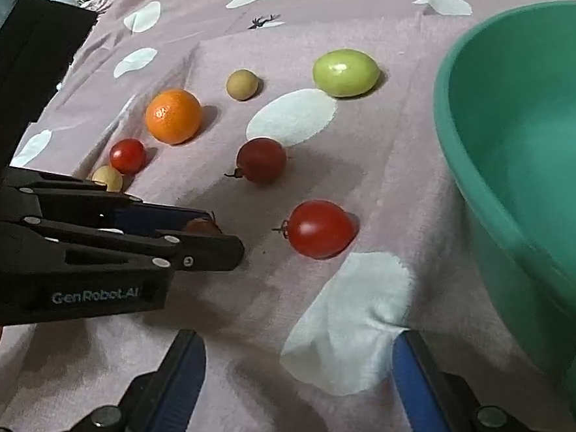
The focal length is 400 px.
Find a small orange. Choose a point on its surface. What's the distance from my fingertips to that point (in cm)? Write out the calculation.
Where the fingertips would meet: pixel (307, 346), depth ≈ 12.9 cm
Small orange: pixel (172, 115), depth ≈ 29.0 cm
Ahead = object depth − fingertip depth = 29.0 − 12.9 = 16.1 cm
Right of the fingertips ≈ -10.3 cm
Down from the fingertips ≈ -13.0 cm
Total distance = √(ahead² + right² + down²) = √(16.1² + (-10.3)² + (-13.0)²) = 23.1 cm
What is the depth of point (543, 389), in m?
0.121
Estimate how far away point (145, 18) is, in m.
0.573
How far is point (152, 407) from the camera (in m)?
0.077
